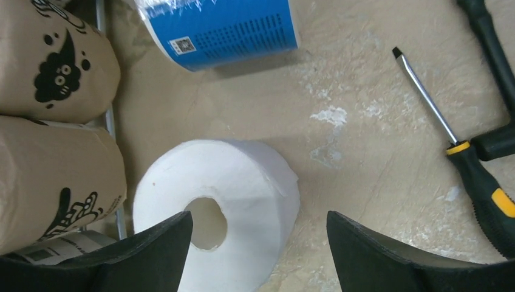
1. Compared with the right side of the image, does the left side show more or less of the yellow-black screwdriver @ (492, 203)?
A. less B. more
A. less
2. Reading the picture downward from its upper edge, which comes last, the yellow-black screwdriver @ (492, 203) or the blue-white paper towel roll @ (209, 33)?
A. the yellow-black screwdriver B. the blue-white paper towel roll
A. the yellow-black screwdriver
3. For a viewer looking at a mirror reflection of this photo, which item sits on the right-hand side, the yellow-black screwdriver @ (492, 203) or the blue-white paper towel roll @ (209, 33)?
A. the yellow-black screwdriver B. the blue-white paper towel roll
B. the blue-white paper towel roll
